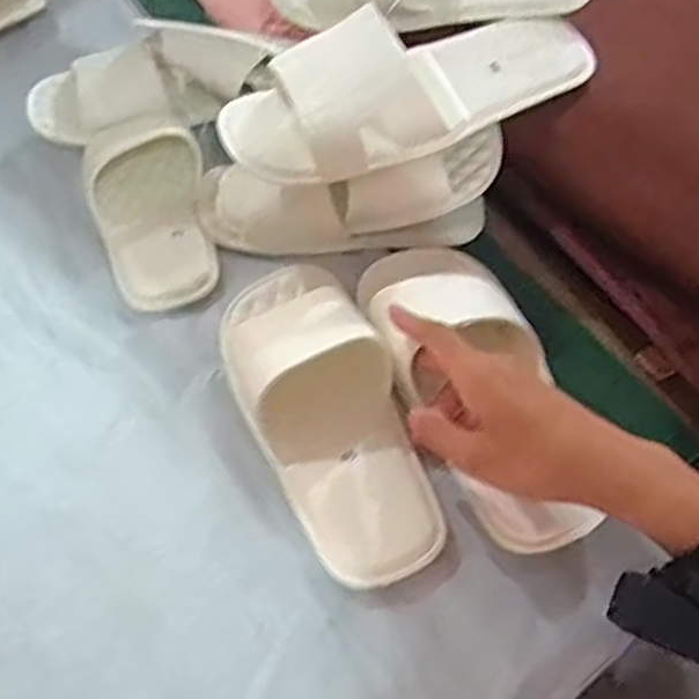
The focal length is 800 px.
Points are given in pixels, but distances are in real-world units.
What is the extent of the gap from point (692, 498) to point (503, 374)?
0.384ft

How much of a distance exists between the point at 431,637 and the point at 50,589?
0.231m

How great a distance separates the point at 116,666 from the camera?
45.6cm

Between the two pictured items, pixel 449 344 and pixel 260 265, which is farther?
pixel 260 265

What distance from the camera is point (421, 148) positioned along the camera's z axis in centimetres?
56.7

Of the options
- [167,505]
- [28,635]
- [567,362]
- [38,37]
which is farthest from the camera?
[38,37]

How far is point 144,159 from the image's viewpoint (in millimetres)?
690

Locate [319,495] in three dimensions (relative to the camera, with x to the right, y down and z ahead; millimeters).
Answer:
(-19, 92, 501)

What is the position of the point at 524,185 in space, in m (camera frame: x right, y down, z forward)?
(0.136, -0.127, 0.614)

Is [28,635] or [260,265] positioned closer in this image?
[28,635]

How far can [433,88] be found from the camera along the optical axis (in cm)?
60.2

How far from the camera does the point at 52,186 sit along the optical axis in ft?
2.273

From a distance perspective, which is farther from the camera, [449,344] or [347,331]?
[347,331]

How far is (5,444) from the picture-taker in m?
0.547

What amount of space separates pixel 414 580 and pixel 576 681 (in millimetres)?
108

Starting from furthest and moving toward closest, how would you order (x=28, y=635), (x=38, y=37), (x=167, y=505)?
(x=38, y=37)
(x=167, y=505)
(x=28, y=635)

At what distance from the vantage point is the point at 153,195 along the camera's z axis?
2.203ft

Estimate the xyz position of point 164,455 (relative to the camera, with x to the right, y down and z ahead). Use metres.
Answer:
(-0.125, 0.072, 0.539)

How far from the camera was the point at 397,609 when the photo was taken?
1.535 feet

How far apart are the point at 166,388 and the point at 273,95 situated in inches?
8.98

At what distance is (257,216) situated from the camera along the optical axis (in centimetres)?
63.9

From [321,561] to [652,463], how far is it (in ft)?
0.664

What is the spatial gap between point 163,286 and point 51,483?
17.3 cm
